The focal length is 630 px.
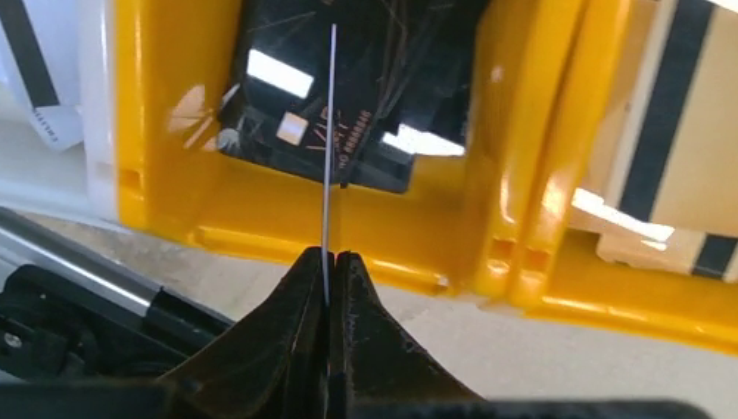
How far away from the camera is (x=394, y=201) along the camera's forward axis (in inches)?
9.84

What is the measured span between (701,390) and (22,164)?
311mm

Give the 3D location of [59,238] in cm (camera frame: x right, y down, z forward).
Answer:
(-15.3, 1.4, 31.3)

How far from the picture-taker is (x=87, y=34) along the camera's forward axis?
17.1 cm

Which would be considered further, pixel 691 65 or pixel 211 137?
pixel 211 137

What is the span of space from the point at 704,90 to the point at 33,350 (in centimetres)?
33.4

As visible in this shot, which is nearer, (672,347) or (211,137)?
(211,137)

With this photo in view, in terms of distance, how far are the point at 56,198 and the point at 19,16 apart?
2.71 inches

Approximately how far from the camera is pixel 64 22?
0.748ft

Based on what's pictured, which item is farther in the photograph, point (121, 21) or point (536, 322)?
point (536, 322)

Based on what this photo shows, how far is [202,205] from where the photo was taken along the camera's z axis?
0.774 ft

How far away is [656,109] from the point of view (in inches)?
8.27

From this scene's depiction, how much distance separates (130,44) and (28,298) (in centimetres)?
20.4

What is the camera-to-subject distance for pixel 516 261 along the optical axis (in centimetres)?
18.4

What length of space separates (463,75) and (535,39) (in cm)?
6.2

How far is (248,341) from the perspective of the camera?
91 mm

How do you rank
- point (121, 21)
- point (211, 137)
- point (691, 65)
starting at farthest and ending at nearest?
point (211, 137)
point (691, 65)
point (121, 21)

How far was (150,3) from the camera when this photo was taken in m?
0.17

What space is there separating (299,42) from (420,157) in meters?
0.06

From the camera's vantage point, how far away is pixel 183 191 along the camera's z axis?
8.60 inches

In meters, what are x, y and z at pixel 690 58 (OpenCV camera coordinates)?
(0.104, -0.049, 0.200)

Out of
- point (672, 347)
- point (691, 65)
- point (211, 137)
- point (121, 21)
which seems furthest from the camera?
point (672, 347)

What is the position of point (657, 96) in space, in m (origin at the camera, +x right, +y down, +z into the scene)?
(0.096, -0.038, 0.208)
